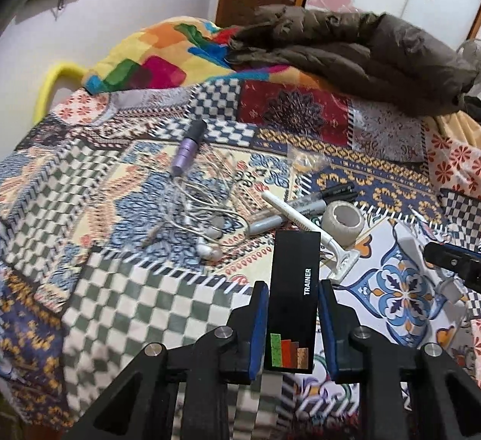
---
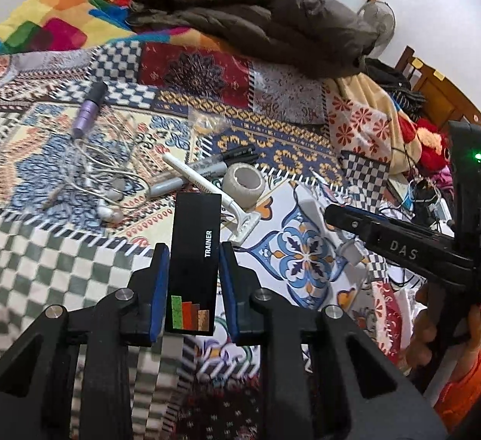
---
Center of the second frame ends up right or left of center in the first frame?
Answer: right
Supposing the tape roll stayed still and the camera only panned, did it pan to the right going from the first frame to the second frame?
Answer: yes
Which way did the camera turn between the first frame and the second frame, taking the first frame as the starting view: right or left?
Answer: right
